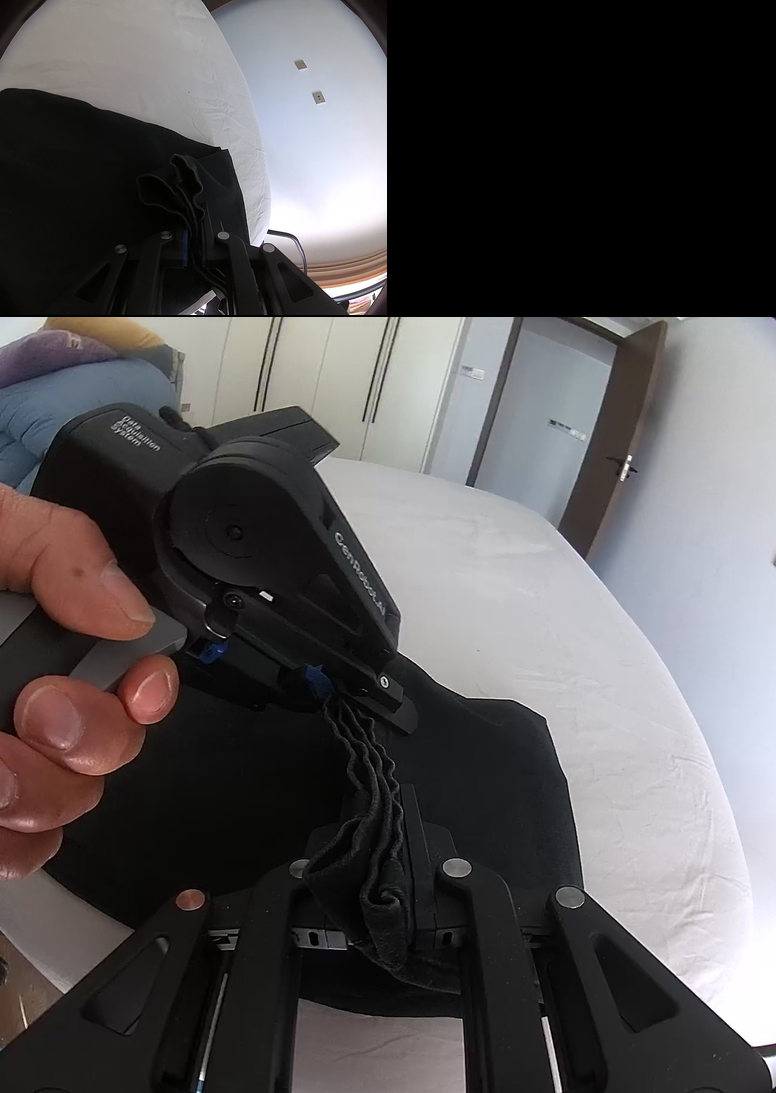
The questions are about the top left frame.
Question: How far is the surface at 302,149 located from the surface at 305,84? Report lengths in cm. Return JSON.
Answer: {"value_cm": 54.9}

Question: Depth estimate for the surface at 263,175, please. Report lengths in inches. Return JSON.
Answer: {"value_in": 13.9}

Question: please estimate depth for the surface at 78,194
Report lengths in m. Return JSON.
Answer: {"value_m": 0.098}

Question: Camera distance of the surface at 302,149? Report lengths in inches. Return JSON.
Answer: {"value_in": 38.5}

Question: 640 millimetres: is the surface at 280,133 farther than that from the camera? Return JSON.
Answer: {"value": true}

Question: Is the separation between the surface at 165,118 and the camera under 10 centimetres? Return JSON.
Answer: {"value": false}

